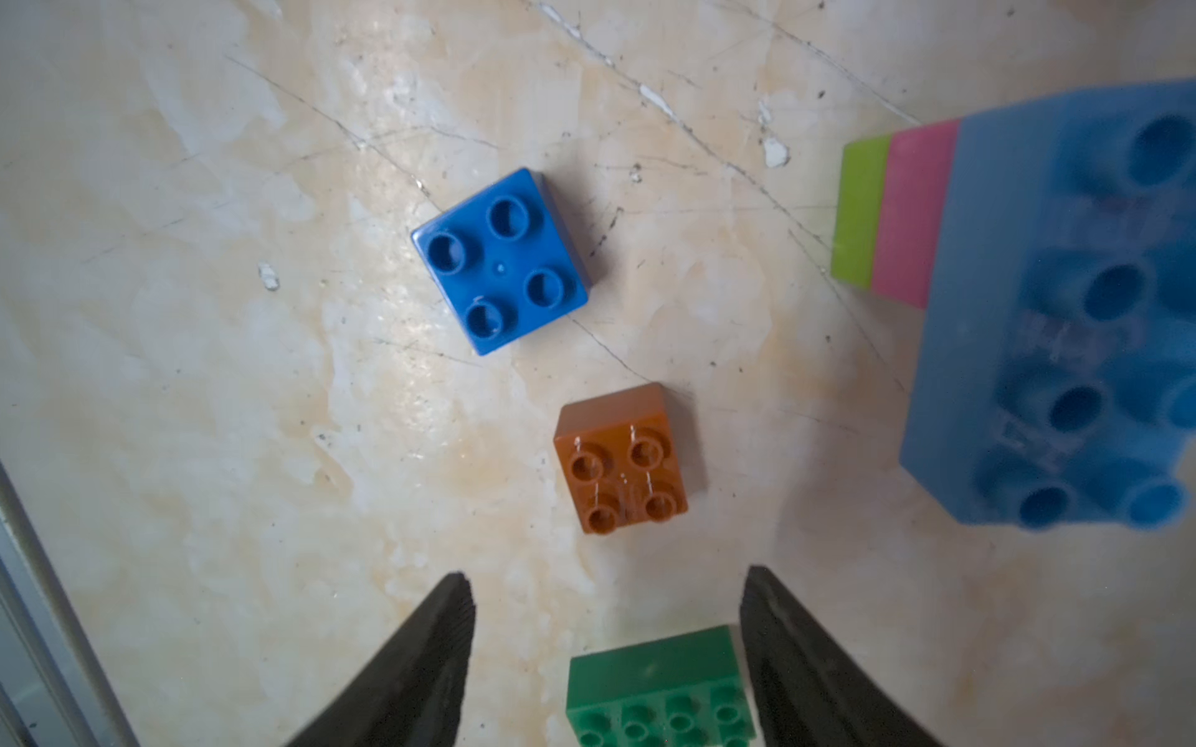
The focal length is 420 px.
1. The orange brick at (x=622, y=459) — how wide is it in reality, in inches? Tell me briefly.
Probably around 1.2 inches.
2. Out of the dark blue brick at (x=501, y=263) and the dark green brick at (x=659, y=691), which is closer in? Tell me briefly.
It looks like the dark blue brick is nearer.
3. Camera distance of the orange brick at (x=622, y=459), in inches? Tell me briefly.
Its depth is about 4.6 inches.
